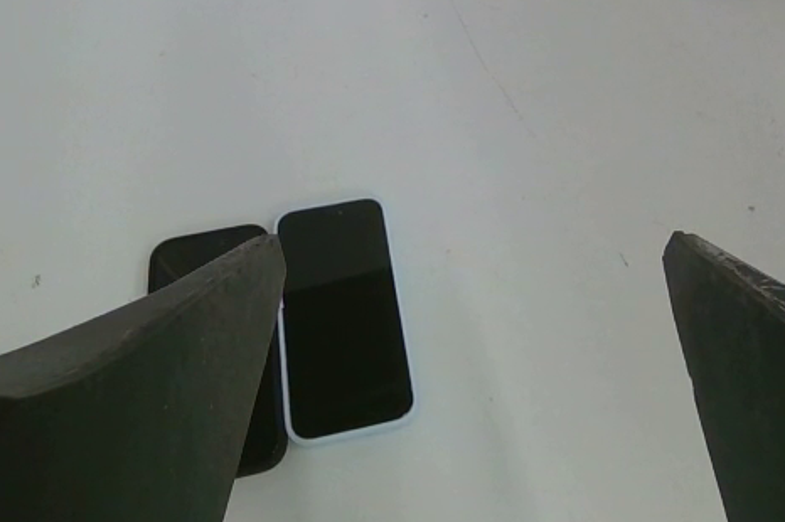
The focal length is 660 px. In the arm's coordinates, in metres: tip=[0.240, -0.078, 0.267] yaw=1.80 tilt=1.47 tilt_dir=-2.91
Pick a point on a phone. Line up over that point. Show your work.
Phone: at (347, 388)
Where the gripper would land: (465, 455)
Error right in the image ≈ -0.068 m
Error up in the image ≈ 0.034 m
Image right, in the arm's axes = (cos(yaw), sin(yaw)) = (cos(1.80), sin(1.80)) = (-0.227, 0.974)
Image up, in the arm's axes = (-sin(yaw), cos(yaw)) = (-0.974, -0.227)
Move = error right · image right + error up · image up = -0.068 · (-0.227, 0.974) + 0.034 · (-0.974, -0.227) = (-0.018, -0.074) m
New position = tip + move = (0.240, -0.078) + (-0.018, -0.074) = (0.222, -0.152) m
Distance to move = √((-0.018)² + (-0.074)²) = 0.076 m
Lined up to begin with (within 0.02 m)? 0.076 ≥ 0.02, so no
